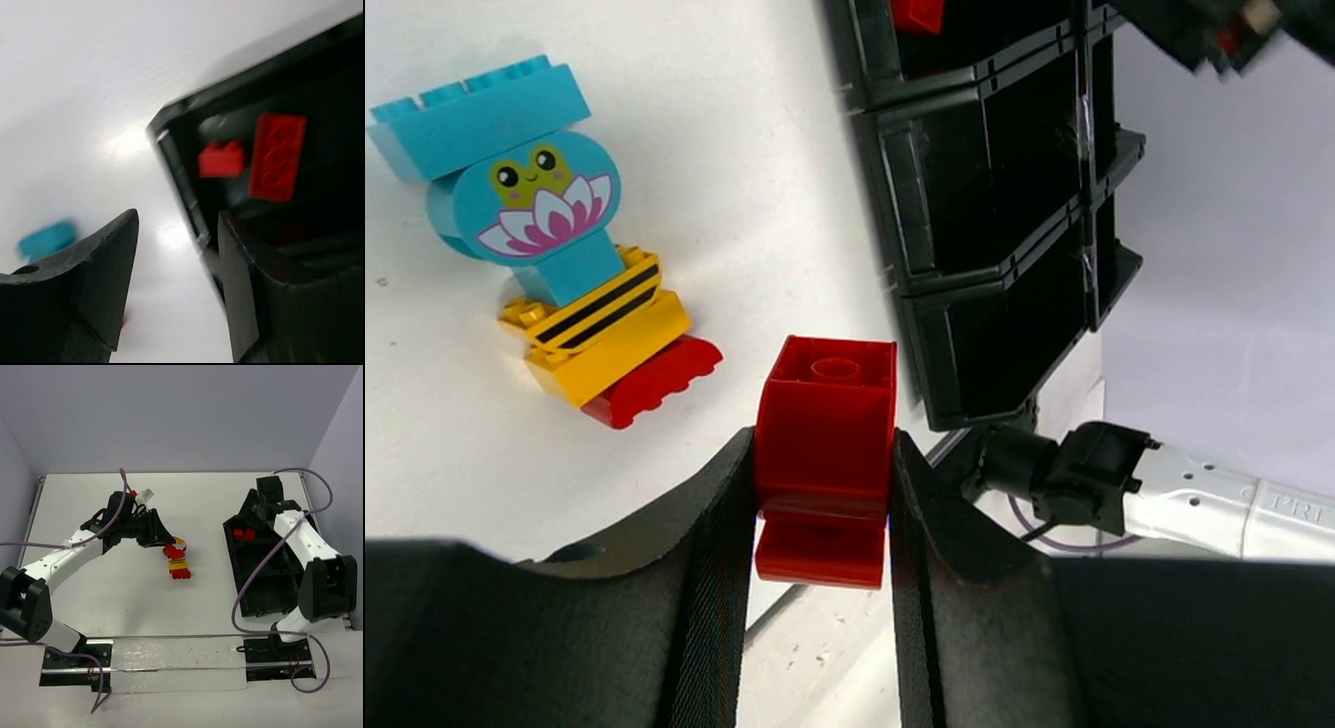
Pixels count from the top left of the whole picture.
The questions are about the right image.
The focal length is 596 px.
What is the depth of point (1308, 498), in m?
0.406
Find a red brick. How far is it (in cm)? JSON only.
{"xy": [823, 418], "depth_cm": 13.6}
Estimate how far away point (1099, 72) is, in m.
0.531
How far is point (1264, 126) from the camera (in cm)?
54.1
